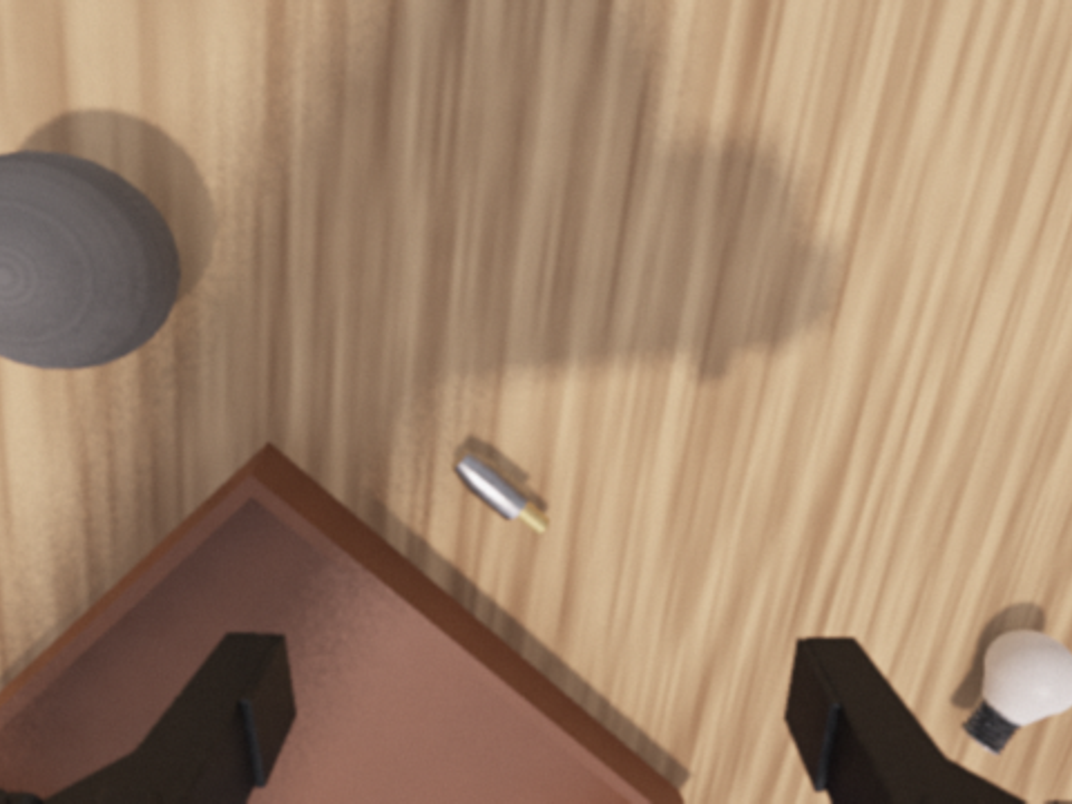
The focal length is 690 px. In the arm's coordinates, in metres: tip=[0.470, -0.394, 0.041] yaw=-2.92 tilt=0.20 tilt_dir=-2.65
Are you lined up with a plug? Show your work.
Plug: pixel (496, 490)
Spot straight below the gripper: (488, 490)
Gap right in the picture ≈ 0.002 m
Gap up in the picture ≈ 0.001 m
Picture right, in the arm's axes = (cos(yaw), sin(yaw)) = (cos(-2.92), sin(-2.92)) = (-0.976, -0.220)
Picture up, in the arm's axes = (-sin(yaw), cos(yaw)) = (0.220, -0.976)
Move = gap right · picture right + gap up · picture up = 0.002 · (-0.976, -0.220) + 0.001 · (0.220, -0.976) = (-0.002, -0.001) m
New position = tip + move = (0.470, -0.394) + (-0.002, -0.001) = (0.468, -0.395) m
Length of the move = √((-0.002)² + (-0.001)²) = 0.002 m
Lined up (within 0.02 m)? 0.002 < 0.02, so yes
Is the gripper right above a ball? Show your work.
Ball: pixel (48, 260)
Spot straight below the gripper: (488, 490)
Gap right in the picture ≈ -0.080 m
Gap up in the picture ≈ 0.064 m
Picture right, in the arm's axes = (cos(yaw), sin(yaw)) = (cos(-2.92), sin(-2.92)) = (-0.976, -0.220)
Picture up, in the arm's axes = (-sin(yaw), cos(yaw)) = (0.220, -0.976)
Move = gap right · picture right + gap up · picture up = -0.080 · (-0.976, -0.220) + 0.064 · (0.220, -0.976) = (0.092, -0.045) m
New position = tip + move = (0.470, -0.394) + (0.092, -0.045) = (0.562, -0.439) m
Length of the move = √(0.092² + (-0.045)²) = 0.102 m
Lined up (within 0.02 m)? 0.102 ≥ 0.02, so no
